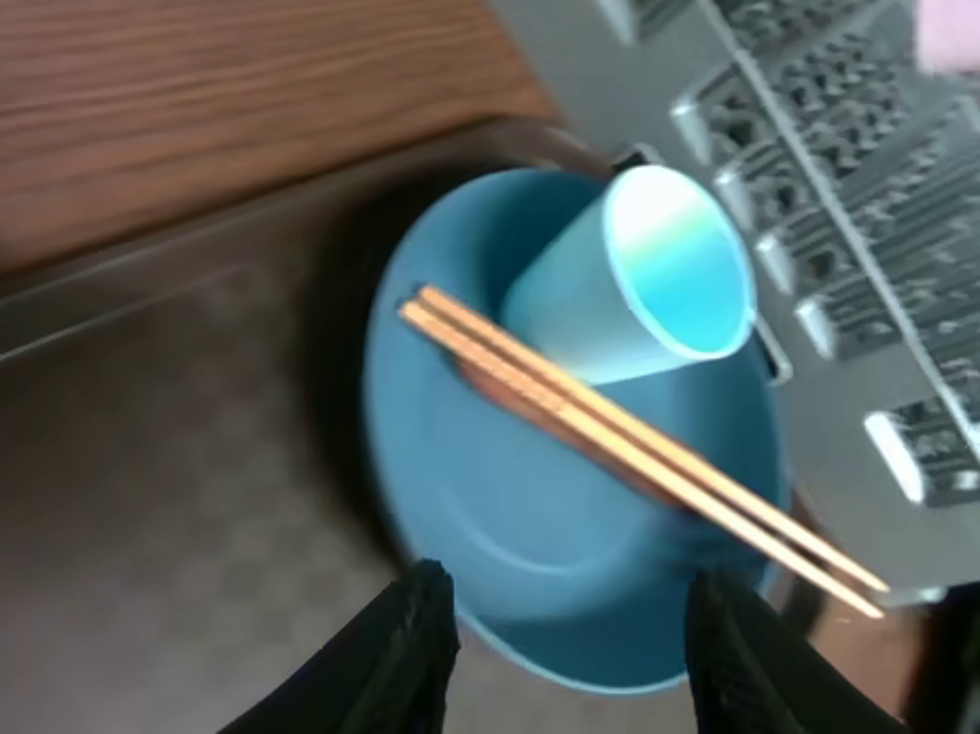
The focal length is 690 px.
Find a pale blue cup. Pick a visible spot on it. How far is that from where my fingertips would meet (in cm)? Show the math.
Where the fingertips would meet: at (558, 596), depth ≈ 9.5 cm
Pale blue cup: at (628, 302), depth ≈ 23.2 cm
Ahead = object depth − fingertip depth = 23.2 − 9.5 = 13.7 cm
Right of the fingertips ≈ 2.2 cm
Down from the fingertips ≈ -5.1 cm
Total distance = √(ahead² + right² + down²) = √(13.7² + 2.2² + (-5.1)²) = 14.8 cm
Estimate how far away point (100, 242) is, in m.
0.222
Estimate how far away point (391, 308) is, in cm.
24.2
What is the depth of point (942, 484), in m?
0.359
